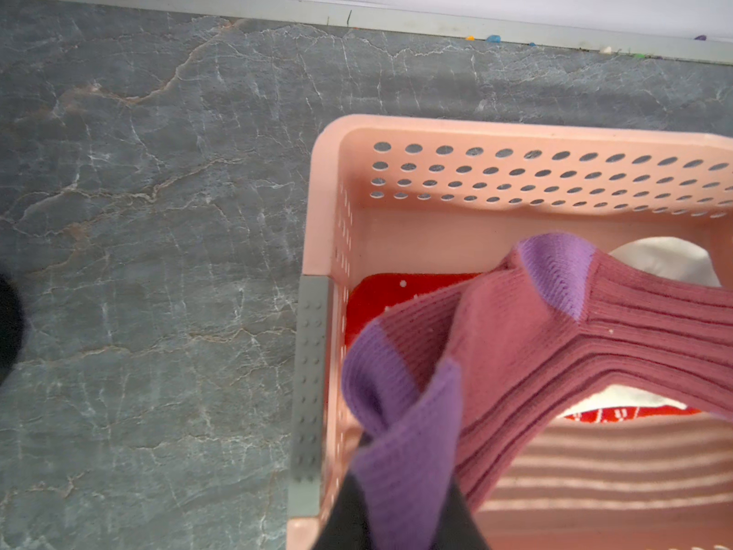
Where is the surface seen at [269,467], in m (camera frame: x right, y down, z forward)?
(-0.057, 0.107, 0.190)

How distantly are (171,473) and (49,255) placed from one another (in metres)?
0.146

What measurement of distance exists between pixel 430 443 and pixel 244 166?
0.206 m

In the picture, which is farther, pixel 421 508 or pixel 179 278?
pixel 179 278

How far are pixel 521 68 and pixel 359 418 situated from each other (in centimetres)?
27.0

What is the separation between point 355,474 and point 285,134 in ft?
0.684

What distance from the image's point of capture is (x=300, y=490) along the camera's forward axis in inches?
4.40

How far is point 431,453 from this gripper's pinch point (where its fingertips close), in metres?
0.031

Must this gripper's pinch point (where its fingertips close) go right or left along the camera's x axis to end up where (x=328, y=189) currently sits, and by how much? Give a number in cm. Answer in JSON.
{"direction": "left", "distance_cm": 2.3}

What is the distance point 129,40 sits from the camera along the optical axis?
0.229m

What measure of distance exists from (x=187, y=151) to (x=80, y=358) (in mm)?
135

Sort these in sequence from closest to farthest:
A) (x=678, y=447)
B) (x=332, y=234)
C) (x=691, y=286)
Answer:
(x=332, y=234) < (x=691, y=286) < (x=678, y=447)

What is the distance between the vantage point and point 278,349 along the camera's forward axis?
0.656 ft

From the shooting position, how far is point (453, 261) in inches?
7.99

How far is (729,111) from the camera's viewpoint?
23.2cm

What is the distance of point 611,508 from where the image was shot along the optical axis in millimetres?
184

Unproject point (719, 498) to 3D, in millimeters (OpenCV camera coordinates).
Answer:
(232, 138, 186)

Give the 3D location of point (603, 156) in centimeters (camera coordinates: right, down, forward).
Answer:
(11.9, -5.6, 14.5)

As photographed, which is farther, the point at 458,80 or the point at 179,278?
the point at 458,80

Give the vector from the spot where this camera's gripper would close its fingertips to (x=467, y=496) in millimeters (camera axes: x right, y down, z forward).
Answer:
(30, 29, 19)

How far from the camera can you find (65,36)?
22.9cm

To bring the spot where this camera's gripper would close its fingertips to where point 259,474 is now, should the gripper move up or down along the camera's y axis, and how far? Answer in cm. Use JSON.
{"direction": "down", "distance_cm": 6.1}

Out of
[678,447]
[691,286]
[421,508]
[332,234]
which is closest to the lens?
[421,508]

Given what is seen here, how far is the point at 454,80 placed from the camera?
23.0 centimetres

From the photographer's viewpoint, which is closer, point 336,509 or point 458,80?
point 336,509

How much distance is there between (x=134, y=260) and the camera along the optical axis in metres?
0.207

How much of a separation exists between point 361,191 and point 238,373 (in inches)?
5.07
